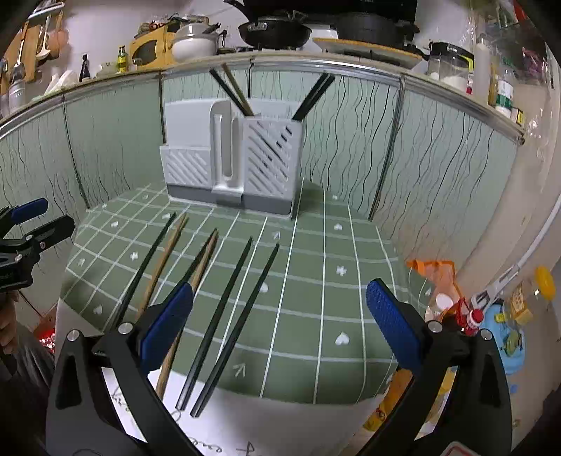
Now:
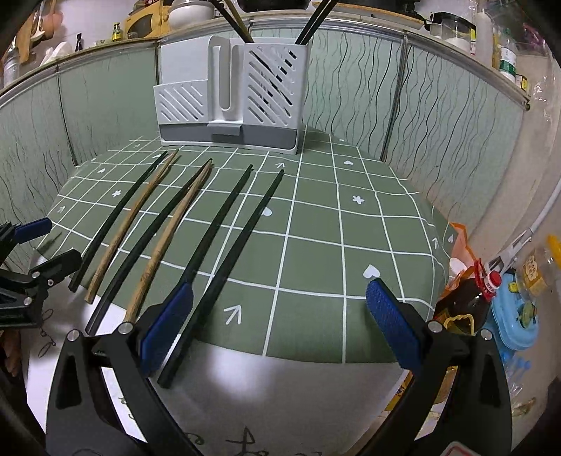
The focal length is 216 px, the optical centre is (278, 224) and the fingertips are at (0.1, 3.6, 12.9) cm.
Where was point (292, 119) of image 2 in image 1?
[288, 191]
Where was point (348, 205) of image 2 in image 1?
[332, 277]
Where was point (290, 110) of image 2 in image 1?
[286, 183]
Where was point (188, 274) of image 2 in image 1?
[206, 341]
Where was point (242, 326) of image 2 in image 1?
[246, 378]
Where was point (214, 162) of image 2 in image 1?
[219, 231]
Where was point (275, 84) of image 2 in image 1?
[272, 159]
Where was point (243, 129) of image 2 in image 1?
[243, 198]
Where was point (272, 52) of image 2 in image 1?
[270, 127]
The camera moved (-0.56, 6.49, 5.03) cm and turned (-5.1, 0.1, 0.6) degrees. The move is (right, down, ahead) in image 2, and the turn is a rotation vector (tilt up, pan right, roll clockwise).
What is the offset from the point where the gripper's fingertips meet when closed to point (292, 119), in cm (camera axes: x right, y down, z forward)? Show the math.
In image 1: (288, 191)
Lens distortion: too large to triangulate
Depth ≈ 27.3 cm
Right of the camera ≈ 1.9 cm
Down from the camera ≈ -14.4 cm
Offset = (right, down, depth) - fingertips = (1.9, -14.4, 27.3) - (0.1, 3.6, 12.9) = (1.8, -18.0, 14.4) cm
Is that point where the fingertips would close? no
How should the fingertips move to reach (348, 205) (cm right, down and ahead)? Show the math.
In image 1: (332, 277)
Lens distortion: too large to triangulate
Depth ≈ 22.4 cm
Right of the camera ≈ 7.6 cm
Down from the camera ≈ -2.1 cm
Offset = (right, down, depth) - fingertips = (7.6, -2.1, 22.4) - (0.1, 3.6, 12.9) = (7.5, -5.7, 9.5) cm
Is that point where the fingertips would close? no
